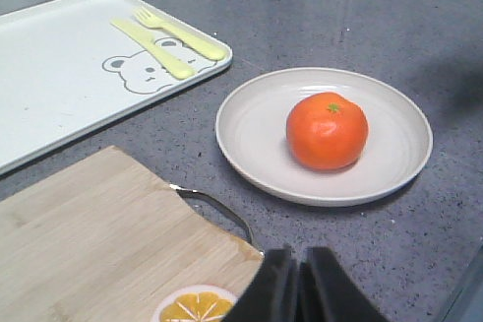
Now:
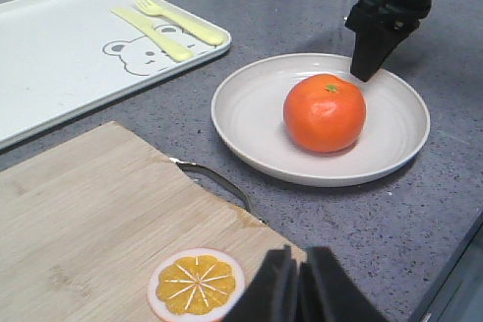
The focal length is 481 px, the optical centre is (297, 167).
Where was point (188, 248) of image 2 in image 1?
[189, 285]
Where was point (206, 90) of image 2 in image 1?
[207, 108]
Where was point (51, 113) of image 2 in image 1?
[51, 135]
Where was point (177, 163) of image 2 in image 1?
[178, 191]
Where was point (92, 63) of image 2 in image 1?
[92, 80]
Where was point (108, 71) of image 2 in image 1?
[108, 89]
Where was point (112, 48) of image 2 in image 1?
[112, 64]
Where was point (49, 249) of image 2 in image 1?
[49, 286]
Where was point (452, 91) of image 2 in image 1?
[455, 108]
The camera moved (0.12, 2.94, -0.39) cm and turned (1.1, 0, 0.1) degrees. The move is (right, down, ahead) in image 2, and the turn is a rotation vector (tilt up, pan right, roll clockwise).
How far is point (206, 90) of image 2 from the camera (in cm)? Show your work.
In image 1: (207, 108)
Lens distortion: small
With the camera's turn undone = (207, 108) rotated by (-1.1, 0, -0.1) degrees = (207, 118)
Shift in y = 118 - 90 = 28 px
Pixels from centre = 118 - 167 = -49 px
Depth = (focal length × move down - pixels from centre × move ahead) / shift = (481 × 2.94 - (-49) × (-0.39)) / 28 = (1414.14 - 19.11) / 28 = 1395.03 / 28 = 49.8 cm
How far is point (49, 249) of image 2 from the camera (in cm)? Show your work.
In image 1: (49, 286)
Lens distortion: small
With the camera's turn undone = (49, 286) rotated by (-1.1, 0, -0.1) degrees = (48, 296)
Shift in y = 296 - 249 = 47 px
Pixels from centre = 296 - 167 = 129 px
Depth = (focal length × move down - pixels from centre × move ahead) / shift = (481 × 2.94 - 129 × (-0.39)) / 47 = (1414.14 - (-50.31)) / 47 = 1464.45 / 47 = 31.2 cm
